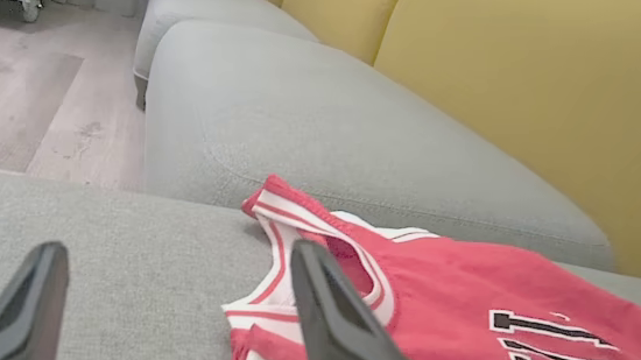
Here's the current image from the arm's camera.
When you look at this photo, can you tell me which of the two, the mustard-yellow backrest at (593, 84) or the spot at pixel (474, 178), is positioned farther away from the camera that took it?
[1] the spot at pixel (474, 178)
[2] the mustard-yellow backrest at (593, 84)
[2] the mustard-yellow backrest at (593, 84)
How far does the camera sit from the spot at pixel (640, 7)?
[1] 97.3 cm
[2] 25.1 cm
[3] 61.9 cm
[4] 39.5 cm
[1] 97.3 cm
What depth does the camera see the spot at pixel (192, 224) at?
[1] 20.1 cm
[2] 39.1 cm
[2] 39.1 cm
So how far away from us is the spot at pixel (89, 155) in this picture?
[1] 135.5 cm
[2] 94.8 cm
[3] 193.7 cm
[1] 135.5 cm
Need depth of the spot at pixel (199, 186) from the camera.
[1] 66.5 cm
[2] 32.8 cm
[3] 273.4 cm
[4] 134.9 cm
[1] 66.5 cm
Along the viewing direction, how far away is the spot at pixel (368, 13)?
[1] 43.0 cm
[2] 88.2 cm
[3] 21.0 cm
[4] 180.8 cm
[4] 180.8 cm
Depth estimate for the spot at pixel (142, 65), please.
[1] 374.0 cm
[2] 84.0 cm
[3] 39.8 cm
[4] 177.2 cm
[4] 177.2 cm
